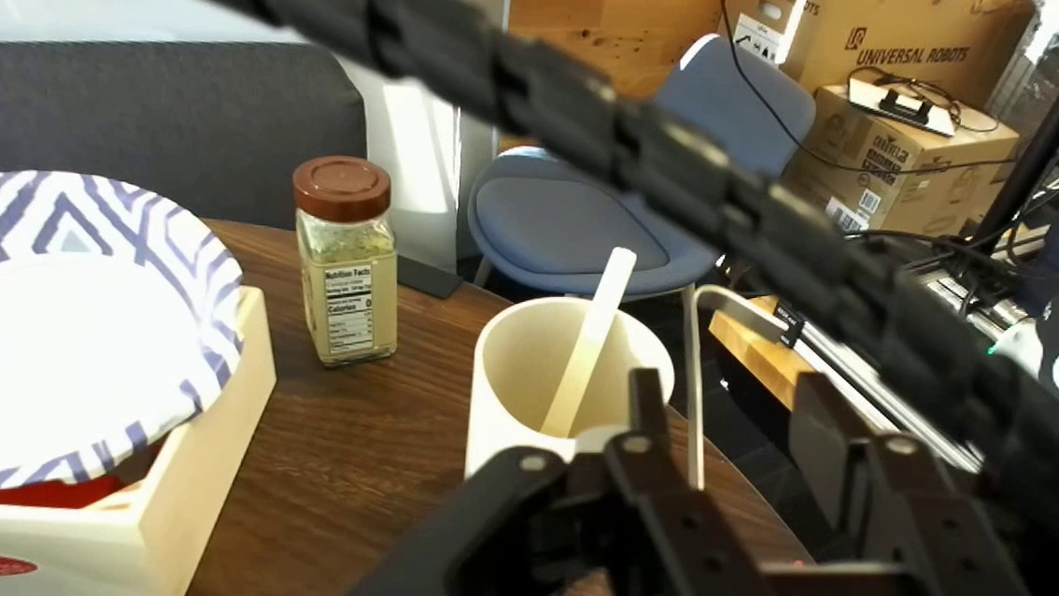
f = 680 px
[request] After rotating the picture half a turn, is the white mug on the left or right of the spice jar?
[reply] left
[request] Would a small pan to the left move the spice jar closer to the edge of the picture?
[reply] no
